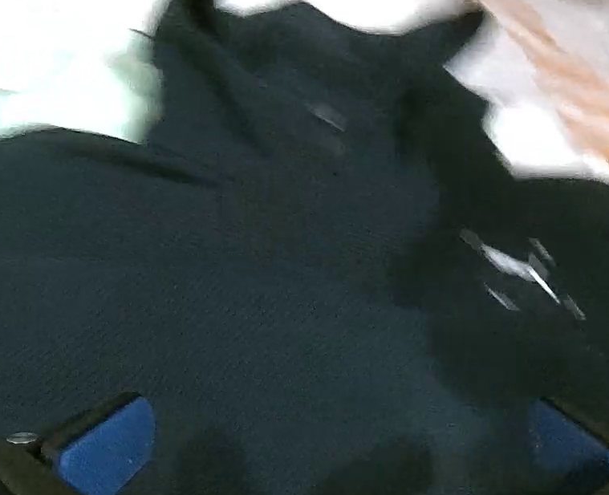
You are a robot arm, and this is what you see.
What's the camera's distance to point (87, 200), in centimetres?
20.9 centimetres.

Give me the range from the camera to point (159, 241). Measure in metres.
0.200 metres.

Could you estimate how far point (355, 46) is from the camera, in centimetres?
33.8 centimetres.

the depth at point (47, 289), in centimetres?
17.3 centimetres.

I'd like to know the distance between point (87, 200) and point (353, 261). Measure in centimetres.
10.0 centimetres.

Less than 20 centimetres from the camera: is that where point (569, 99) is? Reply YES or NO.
NO.

